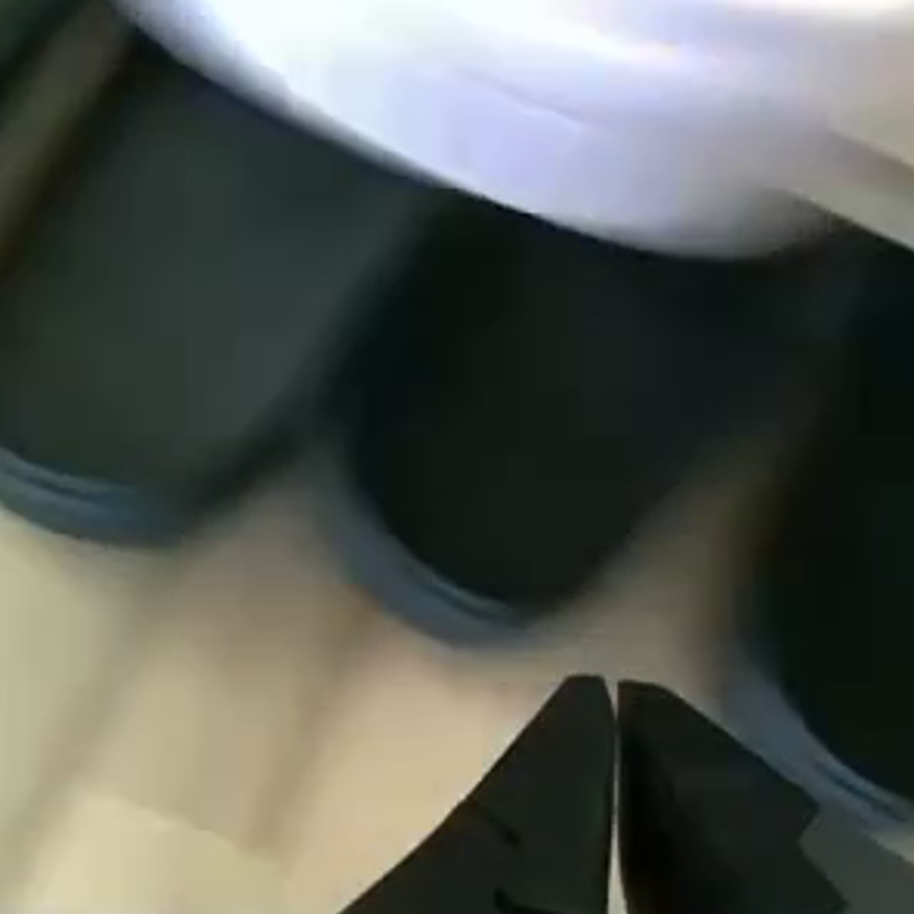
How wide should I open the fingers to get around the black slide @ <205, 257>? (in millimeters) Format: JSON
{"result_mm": 77}
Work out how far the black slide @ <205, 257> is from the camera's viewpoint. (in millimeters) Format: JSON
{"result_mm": 230}
